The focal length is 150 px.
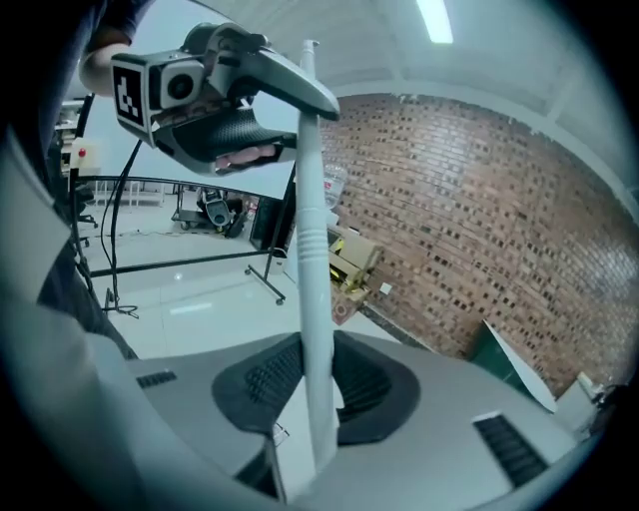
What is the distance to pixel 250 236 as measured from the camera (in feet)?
6.993

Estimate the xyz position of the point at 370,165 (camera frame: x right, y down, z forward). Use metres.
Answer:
(0.551, -0.913, 1.401)

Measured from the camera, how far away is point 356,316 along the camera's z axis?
4.759 feet

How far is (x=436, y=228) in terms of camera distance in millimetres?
1078

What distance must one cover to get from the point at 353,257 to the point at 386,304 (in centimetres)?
62.8

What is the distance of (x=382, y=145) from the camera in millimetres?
1297

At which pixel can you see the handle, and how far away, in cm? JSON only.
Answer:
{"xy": [311, 249], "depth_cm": 9.8}

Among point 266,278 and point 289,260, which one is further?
point 289,260

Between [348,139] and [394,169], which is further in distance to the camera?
[348,139]

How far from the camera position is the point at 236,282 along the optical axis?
1279 mm

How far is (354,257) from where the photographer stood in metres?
1.216

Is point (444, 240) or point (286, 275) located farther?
point (286, 275)

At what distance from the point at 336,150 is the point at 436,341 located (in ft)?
7.631

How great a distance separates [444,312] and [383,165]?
150.1cm

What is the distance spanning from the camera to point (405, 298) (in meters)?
1.259

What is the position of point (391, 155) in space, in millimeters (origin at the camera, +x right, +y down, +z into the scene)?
(732, -967, 1257)

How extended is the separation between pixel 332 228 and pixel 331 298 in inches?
24.82

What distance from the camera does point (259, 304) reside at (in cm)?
115.4
